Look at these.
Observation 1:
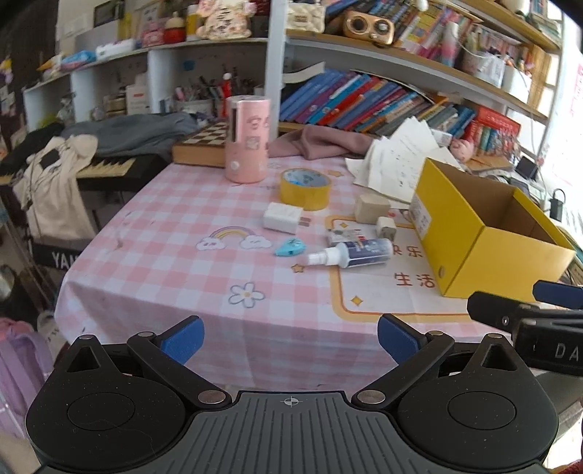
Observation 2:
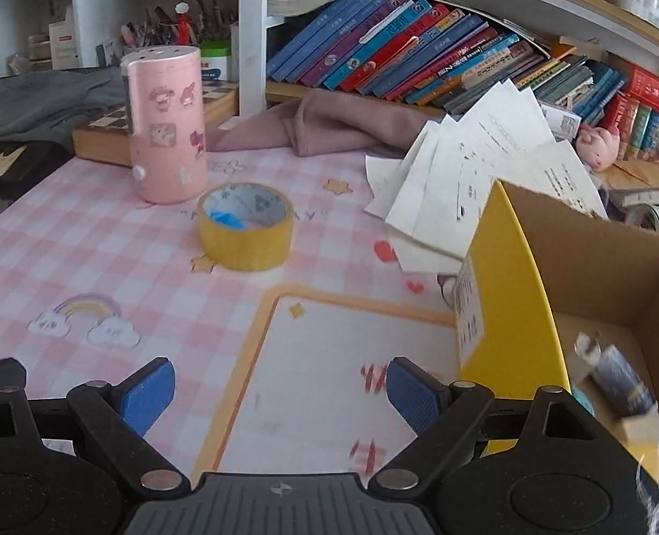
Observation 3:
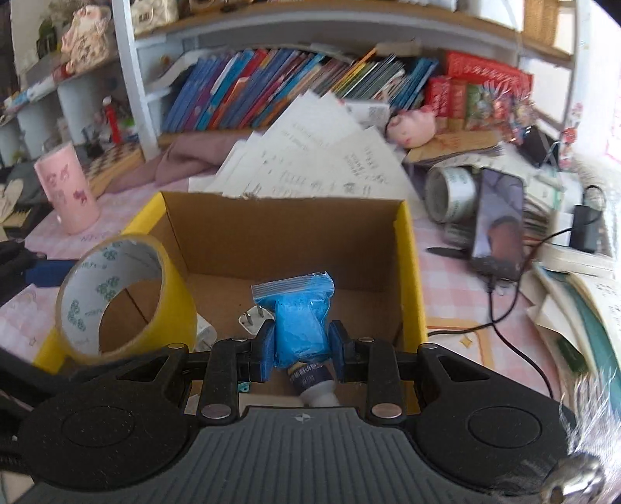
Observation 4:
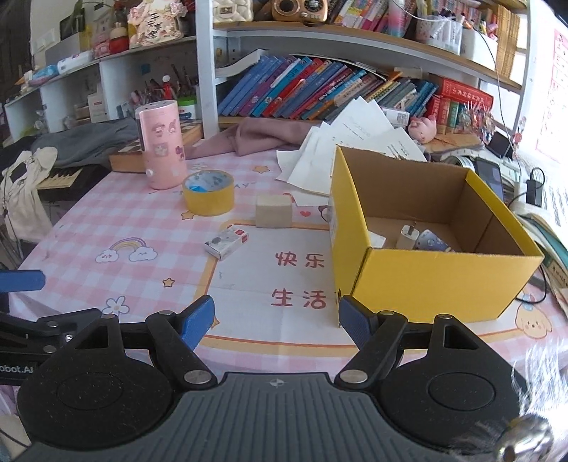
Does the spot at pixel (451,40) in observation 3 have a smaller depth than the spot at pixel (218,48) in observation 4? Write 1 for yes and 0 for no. 1
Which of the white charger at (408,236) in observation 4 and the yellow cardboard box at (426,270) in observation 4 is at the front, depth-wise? the yellow cardboard box
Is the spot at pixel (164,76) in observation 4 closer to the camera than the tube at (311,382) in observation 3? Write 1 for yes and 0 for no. 0
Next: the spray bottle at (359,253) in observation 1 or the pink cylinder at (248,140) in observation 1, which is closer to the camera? the spray bottle
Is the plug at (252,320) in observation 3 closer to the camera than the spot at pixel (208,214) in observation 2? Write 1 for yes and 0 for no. 1
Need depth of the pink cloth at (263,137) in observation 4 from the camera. around 63.0cm
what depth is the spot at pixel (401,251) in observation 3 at around 20.9cm
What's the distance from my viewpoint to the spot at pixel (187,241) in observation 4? around 37.4cm
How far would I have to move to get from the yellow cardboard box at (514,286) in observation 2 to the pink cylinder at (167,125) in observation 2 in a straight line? around 33.8cm
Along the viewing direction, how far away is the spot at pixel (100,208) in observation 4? around 44.2cm
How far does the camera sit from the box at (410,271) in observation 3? around 18.0cm
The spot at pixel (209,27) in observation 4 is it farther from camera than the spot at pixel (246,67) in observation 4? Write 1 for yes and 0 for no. 0
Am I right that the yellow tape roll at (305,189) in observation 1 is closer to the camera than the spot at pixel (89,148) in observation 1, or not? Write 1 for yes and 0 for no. 1
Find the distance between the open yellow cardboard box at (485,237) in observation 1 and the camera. around 25.8cm
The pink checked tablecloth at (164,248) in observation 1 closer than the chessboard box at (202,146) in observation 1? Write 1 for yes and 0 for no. 1
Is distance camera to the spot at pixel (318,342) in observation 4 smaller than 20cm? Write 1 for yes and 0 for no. 0
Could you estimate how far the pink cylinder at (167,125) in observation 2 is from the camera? around 35.9cm
